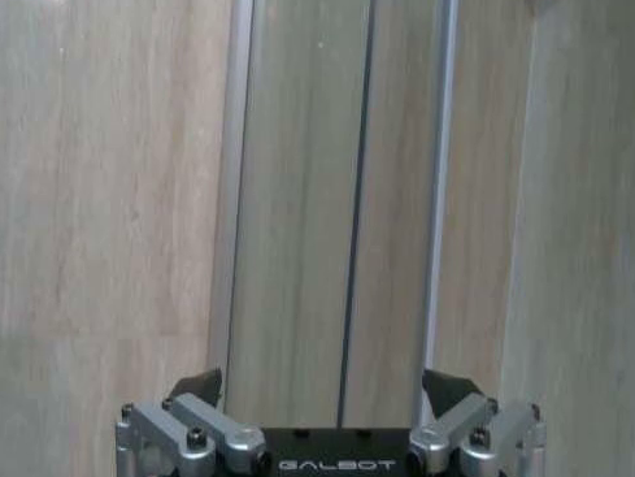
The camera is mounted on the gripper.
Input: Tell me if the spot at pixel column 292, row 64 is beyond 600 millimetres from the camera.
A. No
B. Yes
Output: B
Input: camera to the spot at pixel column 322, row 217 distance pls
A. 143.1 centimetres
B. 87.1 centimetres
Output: B
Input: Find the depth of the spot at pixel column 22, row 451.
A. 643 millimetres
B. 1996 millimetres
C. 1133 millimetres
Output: A
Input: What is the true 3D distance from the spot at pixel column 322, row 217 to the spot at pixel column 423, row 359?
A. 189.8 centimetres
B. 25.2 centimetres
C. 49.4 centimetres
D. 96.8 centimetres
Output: C
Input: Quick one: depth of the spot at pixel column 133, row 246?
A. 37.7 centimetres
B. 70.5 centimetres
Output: B
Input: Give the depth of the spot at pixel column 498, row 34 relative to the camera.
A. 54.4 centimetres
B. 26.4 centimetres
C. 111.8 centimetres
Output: C
